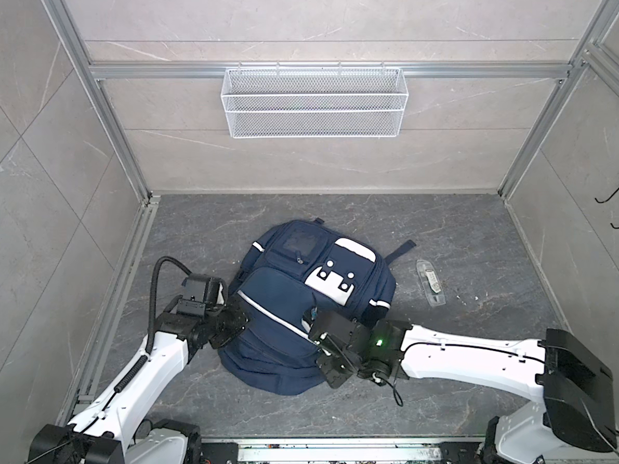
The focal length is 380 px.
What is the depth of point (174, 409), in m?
0.82
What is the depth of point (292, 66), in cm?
91.7
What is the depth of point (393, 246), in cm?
110.5
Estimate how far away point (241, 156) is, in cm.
116.2
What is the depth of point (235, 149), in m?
1.15
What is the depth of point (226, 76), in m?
0.90
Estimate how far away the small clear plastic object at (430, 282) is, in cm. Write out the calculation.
Actual span ≈ 14.2 cm
Edges: (419, 258), (442, 305)
Apparent span = √((442 - 419)² + (305 - 258)²) = 52 px
Distance from the camera = focal length × actual span / apparent span = 380 × 14.2 / 52 = 103.8 cm
